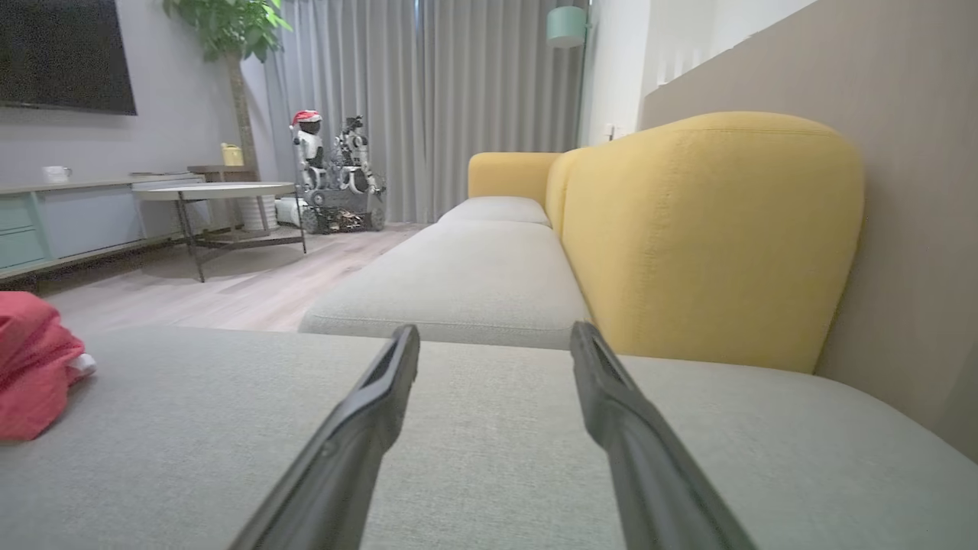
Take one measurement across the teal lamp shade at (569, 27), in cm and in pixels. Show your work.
Real span: about 27.9 cm
Edge pixels: (547, 27), (585, 27)
Span in the image = 585 - 547 = 38 px
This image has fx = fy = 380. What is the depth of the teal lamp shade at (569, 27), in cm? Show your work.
Distance = focal length * real span / span in the image = 380 * 27.9 / 38 = 279.0 cm
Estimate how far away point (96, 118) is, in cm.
207.5
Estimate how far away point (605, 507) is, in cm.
25.1
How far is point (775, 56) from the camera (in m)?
0.74
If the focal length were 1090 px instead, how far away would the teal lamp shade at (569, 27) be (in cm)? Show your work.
Distance = focal length * real span / span in the image = 1090 * 27.9 / 38 = 800.3 cm
